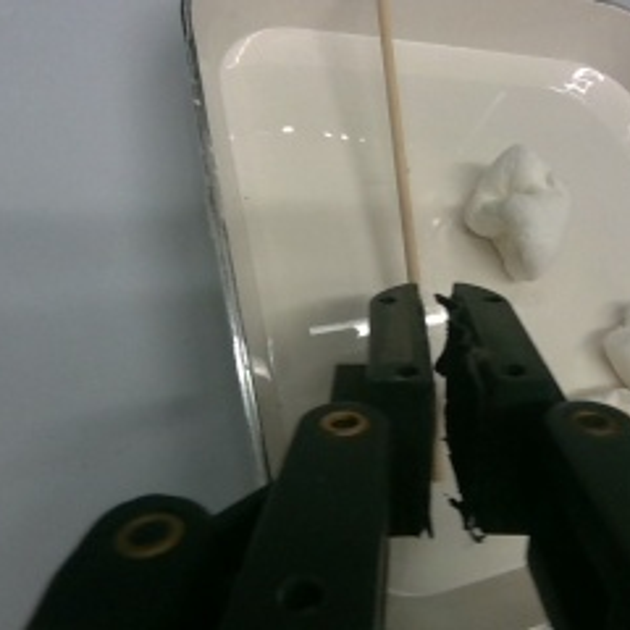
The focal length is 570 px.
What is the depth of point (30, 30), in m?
0.122
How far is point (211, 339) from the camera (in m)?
0.106
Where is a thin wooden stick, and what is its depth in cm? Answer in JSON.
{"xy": [397, 140], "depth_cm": 14.0}
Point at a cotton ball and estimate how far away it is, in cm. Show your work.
Position in the image: (518, 208)
Opposite edges: (484, 170), (556, 251)
Size in the image = sqrt((556 - 484)^2 + (251 - 170)^2) = 108 px
Actual size ≈ 2.6 cm
Distance = focal length * actual size / size in the image = 570 * 2.6 / 108 = 13.7 cm
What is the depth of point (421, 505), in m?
0.071
